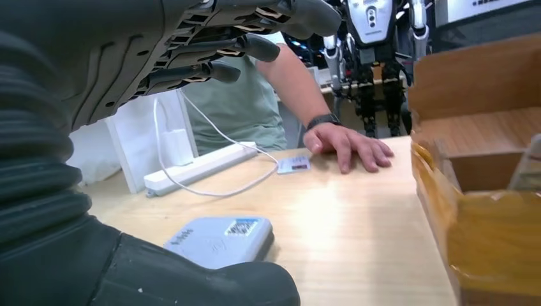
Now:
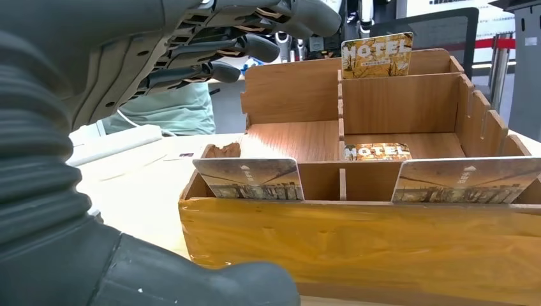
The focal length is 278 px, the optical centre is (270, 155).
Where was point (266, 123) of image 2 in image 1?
[441, 119]
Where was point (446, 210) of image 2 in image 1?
out of view
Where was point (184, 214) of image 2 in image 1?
[466, 215]
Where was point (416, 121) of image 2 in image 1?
out of view
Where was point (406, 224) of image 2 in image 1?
out of view
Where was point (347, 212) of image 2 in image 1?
out of view
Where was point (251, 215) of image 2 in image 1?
out of view
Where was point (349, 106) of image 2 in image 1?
out of view
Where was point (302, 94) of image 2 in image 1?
[489, 81]
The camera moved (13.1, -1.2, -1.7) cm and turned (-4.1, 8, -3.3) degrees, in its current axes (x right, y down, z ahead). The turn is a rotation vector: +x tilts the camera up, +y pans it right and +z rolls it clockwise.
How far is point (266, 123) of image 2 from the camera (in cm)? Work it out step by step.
Same point in image 1: (441, 119)
Lens distortion: small
Corrected for the turn = (441, 119) rotated by (4.1, -8, 3.3) degrees = (395, 110)
Shift in x = 395 − 266 = 129 px
Pixels from centre = 395 − 270 = 125 px
Depth = (focal length × move right − pixels from centre × move ahead) ÷ shift = (278 × 13.1 − 125 × (-1.7)) ÷ 129 = (3641.8 − (-212.5)) ÷ 129 = 3854.3 ÷ 129 = 29.9 cm
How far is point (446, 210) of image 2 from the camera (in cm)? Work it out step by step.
Same point in image 1: out of view, so can't triangulate
Estimated depth ≈ 13.6 cm
